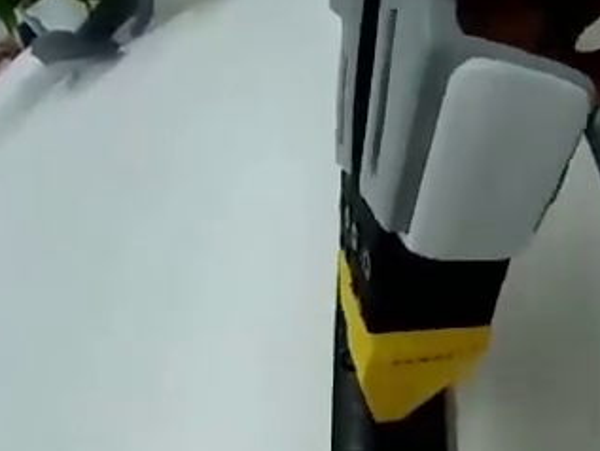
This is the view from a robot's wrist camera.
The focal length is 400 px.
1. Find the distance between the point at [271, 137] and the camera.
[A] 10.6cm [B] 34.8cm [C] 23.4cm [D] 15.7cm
C
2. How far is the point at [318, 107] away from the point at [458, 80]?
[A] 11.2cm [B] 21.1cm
B
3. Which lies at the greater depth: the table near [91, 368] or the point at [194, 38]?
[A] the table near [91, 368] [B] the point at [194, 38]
B
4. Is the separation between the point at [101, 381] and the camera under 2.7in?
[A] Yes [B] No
B
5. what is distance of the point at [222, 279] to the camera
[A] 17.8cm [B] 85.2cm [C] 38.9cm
A
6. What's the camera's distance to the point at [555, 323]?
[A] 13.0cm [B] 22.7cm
A
